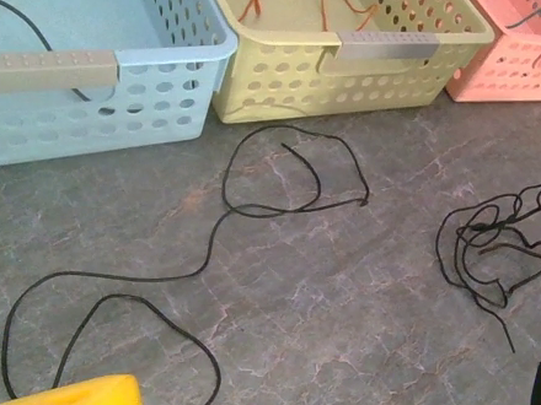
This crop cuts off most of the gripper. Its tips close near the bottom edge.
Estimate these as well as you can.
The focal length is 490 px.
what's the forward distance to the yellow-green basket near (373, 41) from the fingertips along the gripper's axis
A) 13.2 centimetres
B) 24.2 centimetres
B) 24.2 centimetres
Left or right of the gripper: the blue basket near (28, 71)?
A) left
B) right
A) left
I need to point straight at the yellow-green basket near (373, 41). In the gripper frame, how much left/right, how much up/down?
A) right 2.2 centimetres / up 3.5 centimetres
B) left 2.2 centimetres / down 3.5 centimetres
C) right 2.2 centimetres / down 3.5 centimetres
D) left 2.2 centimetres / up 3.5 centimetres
A) right 2.2 centimetres / up 3.5 centimetres
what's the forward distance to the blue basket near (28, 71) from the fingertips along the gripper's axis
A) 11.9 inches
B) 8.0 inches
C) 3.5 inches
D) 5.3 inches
D) 5.3 inches
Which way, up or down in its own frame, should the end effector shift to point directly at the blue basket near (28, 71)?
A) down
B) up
B) up
